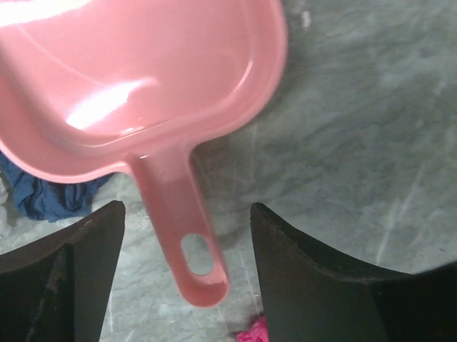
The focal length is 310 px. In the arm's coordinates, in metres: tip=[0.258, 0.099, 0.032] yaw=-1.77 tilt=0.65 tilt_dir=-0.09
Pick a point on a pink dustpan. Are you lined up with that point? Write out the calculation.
Pink dustpan: at (108, 81)
Spot straight below the gripper: (185, 208)
Error right in the picture ≈ -0.041 m
Error up in the picture ≈ 0.060 m
Picture right, in the arm's axes = (cos(yaw), sin(yaw)) = (cos(-1.77), sin(-1.77)) = (-0.198, -0.980)
Picture up, in the arm's axes = (-sin(yaw), cos(yaw)) = (0.980, -0.198)
Move = error right * picture right + error up * picture up = -0.041 * (-0.198, -0.980) + 0.060 * (0.980, -0.198) = (0.067, 0.028) m
Goal = tip + move = (0.258, 0.099) + (0.067, 0.028) = (0.325, 0.127) m
Length of the move = sqrt(0.067^2 + 0.028^2) = 0.073 m
Lined up (within 0.02 m)? 0.073 >= 0.02, so no
